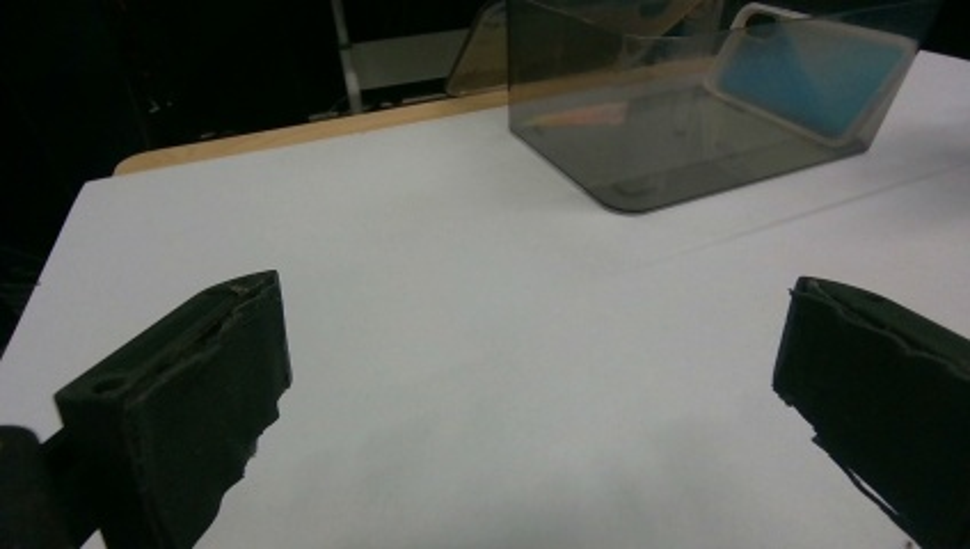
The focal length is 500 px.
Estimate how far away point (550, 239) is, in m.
0.28
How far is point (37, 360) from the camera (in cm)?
22.1
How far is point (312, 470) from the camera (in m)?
0.17
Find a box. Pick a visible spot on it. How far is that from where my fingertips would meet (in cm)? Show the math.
Where the fingertips would meet: at (527, 307), depth ≈ 11.4 cm
Box: at (682, 97), depth ≈ 25.8 cm
Ahead = object depth - fingertip depth = 25.8 - 11.4 = 14.4 cm
Right of the fingertips ≈ 9.3 cm
Down from the fingertips ≈ -10.0 cm
Straight-line distance = √(ahead² + right² + down²) = √(14.4² + 9.3² + (-10.0)²) = 19.8 cm
